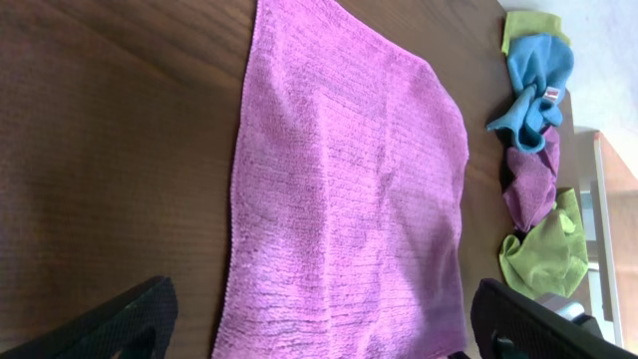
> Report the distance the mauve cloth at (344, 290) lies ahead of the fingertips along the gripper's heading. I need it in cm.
Approx. 12.3 cm.
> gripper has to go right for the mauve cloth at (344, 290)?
yep
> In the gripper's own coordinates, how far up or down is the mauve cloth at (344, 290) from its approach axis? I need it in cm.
12.1 cm down.
